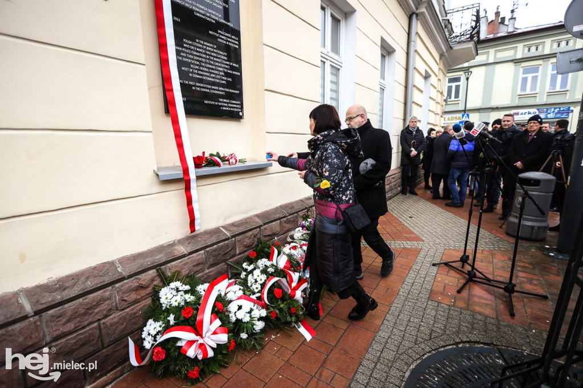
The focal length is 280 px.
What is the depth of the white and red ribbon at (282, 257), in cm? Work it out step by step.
Opposite edges: (270, 252), (291, 267)
Actual size parallel to the image plane ~ 26.5 cm
Size in pixels = sqrt((291 - 270)**2 + (267 - 252)**2) = 26 px
Depth = focal length * actual size / size in pixels = 280 * 26.5 / 26 = 285.4 cm
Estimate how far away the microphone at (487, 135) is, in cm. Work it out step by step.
Opposite edges: (478, 121), (500, 143)
Actual size parallel to the image plane ~ 32.0 cm
Size in pixels = sqrt((500 - 478)**2 + (143 - 121)**2) = 31 px
Depth = focal length * actual size / size in pixels = 280 * 32.0 / 31 = 289.0 cm
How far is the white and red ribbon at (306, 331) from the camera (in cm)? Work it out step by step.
Opposite edges: (296, 323), (310, 340)
Actual size parallel to the image plane ~ 19.3 cm
Size in pixels = sqrt((310 - 296)**2 + (340 - 323)**2) = 22 px
Depth = focal length * actual size / size in pixels = 280 * 19.3 / 22 = 245.6 cm
